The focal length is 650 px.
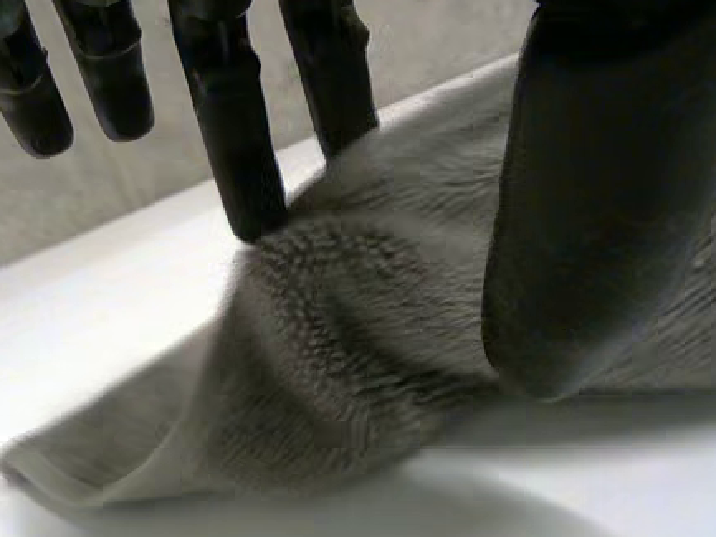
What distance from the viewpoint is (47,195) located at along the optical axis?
0.586 metres

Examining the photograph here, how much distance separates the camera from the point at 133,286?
422 mm

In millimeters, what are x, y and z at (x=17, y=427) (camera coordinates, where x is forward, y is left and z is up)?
(288, 159, -74)

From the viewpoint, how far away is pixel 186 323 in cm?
36.4

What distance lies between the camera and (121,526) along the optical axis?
21.9 cm

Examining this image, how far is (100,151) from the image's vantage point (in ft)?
1.998

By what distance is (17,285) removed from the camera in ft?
1.622

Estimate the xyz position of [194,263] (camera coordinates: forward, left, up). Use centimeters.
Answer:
(44.1, 11.3, 0.3)

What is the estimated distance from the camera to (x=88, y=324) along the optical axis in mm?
380

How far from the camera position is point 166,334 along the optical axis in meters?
0.353

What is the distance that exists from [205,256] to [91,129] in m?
0.244

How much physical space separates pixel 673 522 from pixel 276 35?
63.4 cm

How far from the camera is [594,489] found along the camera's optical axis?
19.2 cm

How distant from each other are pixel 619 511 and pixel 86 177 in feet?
1.829

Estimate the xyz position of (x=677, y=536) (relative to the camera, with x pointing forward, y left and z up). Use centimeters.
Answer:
(17.2, -8.5, -7.2)
